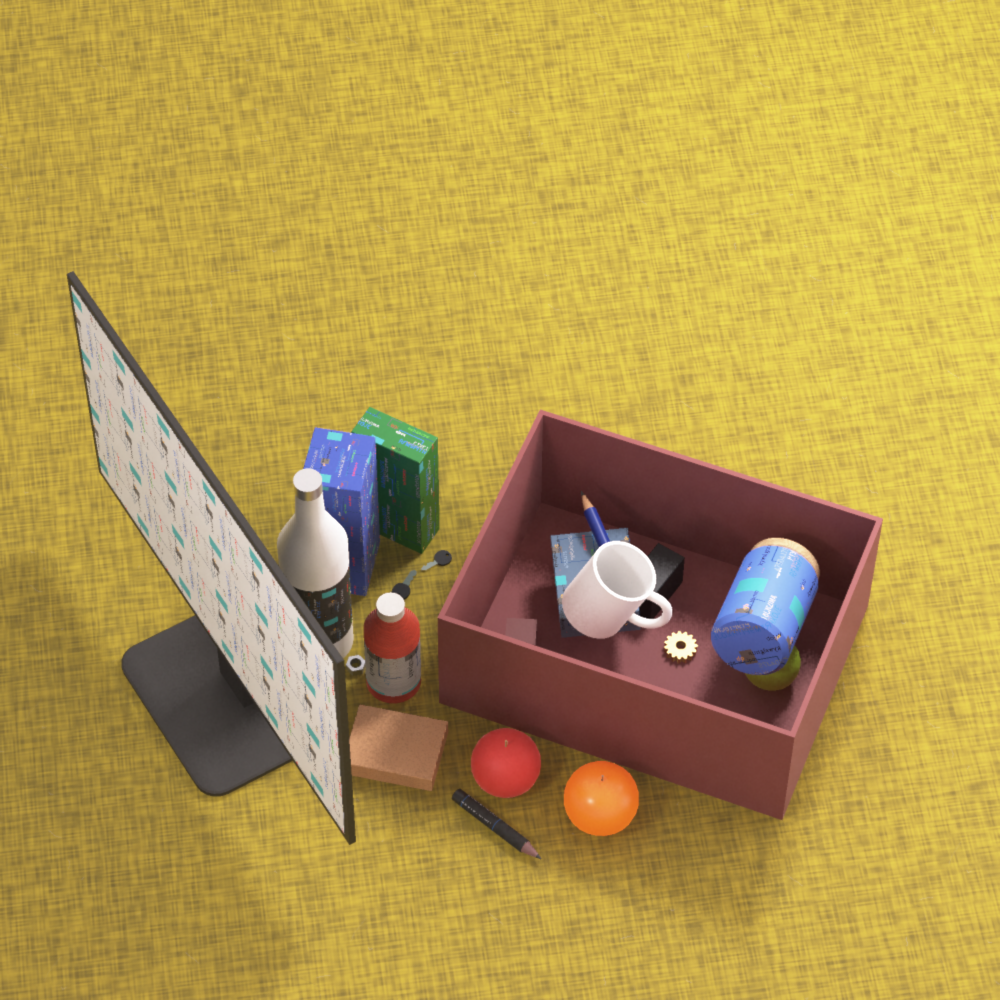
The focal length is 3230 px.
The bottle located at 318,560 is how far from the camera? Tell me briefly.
Looks like 11 ft.
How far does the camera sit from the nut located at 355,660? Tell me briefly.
Roughly 12 ft.
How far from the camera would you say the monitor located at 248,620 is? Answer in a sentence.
The camera is 11 ft from the monitor located at 248,620.
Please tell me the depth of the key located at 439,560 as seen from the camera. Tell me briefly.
Somewhere near 12 ft.
